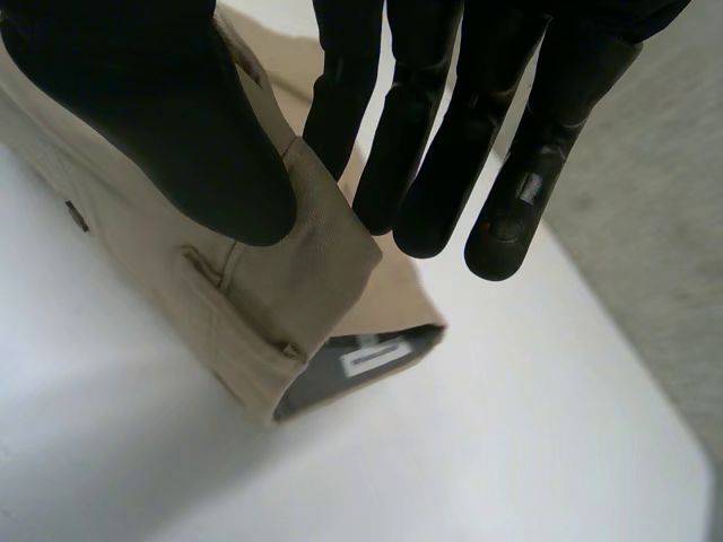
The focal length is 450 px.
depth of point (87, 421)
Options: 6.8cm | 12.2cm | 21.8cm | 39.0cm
21.8cm
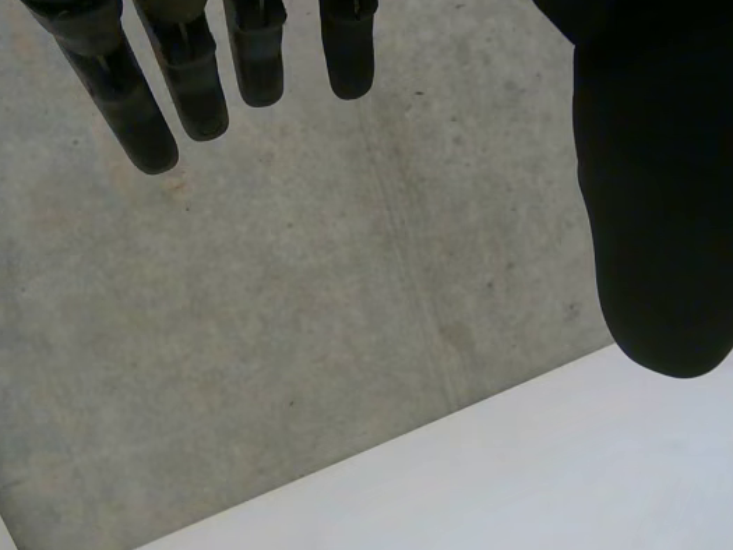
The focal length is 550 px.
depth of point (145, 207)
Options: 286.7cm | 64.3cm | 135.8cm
64.3cm
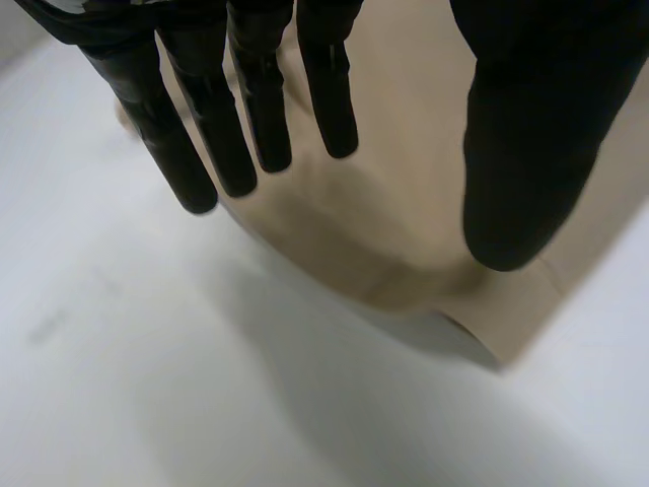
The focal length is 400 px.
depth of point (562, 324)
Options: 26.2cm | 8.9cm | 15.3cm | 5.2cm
15.3cm
